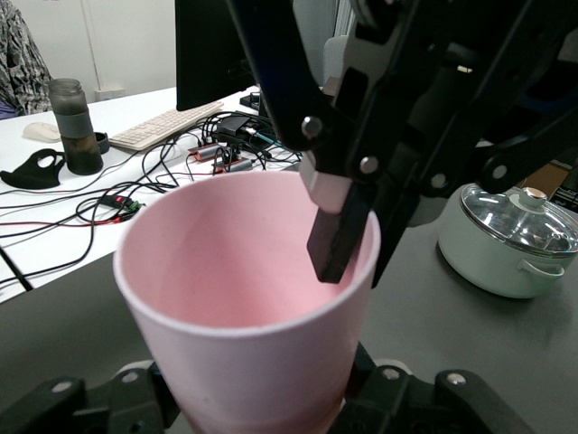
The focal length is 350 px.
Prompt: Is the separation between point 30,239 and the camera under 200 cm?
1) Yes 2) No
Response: 1) Yes

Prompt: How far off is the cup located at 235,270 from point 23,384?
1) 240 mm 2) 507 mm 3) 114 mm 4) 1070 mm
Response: 2) 507 mm

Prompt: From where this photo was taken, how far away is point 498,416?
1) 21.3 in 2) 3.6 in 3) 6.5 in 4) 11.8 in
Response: 2) 3.6 in

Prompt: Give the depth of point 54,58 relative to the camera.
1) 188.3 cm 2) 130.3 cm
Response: 1) 188.3 cm

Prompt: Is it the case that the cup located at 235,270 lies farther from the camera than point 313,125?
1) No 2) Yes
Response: 2) Yes

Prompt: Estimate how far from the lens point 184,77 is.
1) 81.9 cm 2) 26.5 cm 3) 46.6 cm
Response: 1) 81.9 cm

